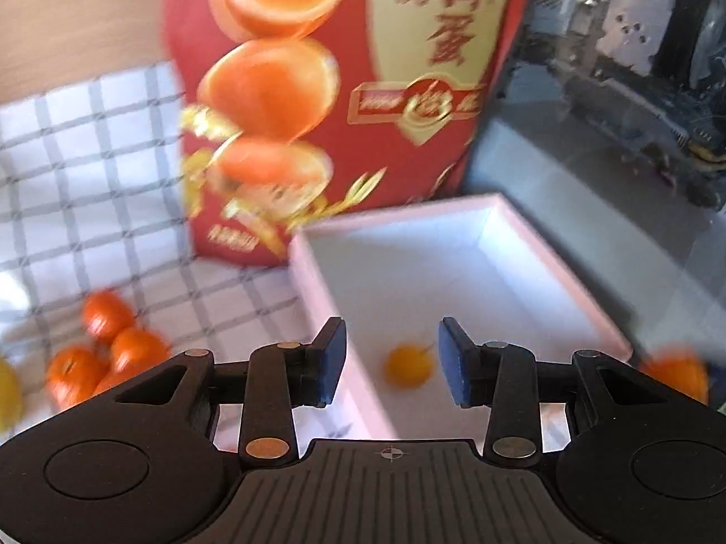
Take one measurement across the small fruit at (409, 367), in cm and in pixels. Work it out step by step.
Physical size ≈ 3.4 cm
Edges: (409, 343), (409, 389)
Apparent size = 389 - 343 = 46 px
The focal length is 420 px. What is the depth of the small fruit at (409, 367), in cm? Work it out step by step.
Depth = focal length · physical size / apparent size = 420 · 3.4 / 46 = 31.0 cm
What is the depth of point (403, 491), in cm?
5.1
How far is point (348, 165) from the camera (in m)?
0.299
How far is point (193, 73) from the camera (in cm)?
23.1
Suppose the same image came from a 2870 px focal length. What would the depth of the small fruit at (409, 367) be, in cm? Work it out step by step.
Depth = focal length · physical size / apparent size = 2870 · 3.4 / 46 = 212.1 cm
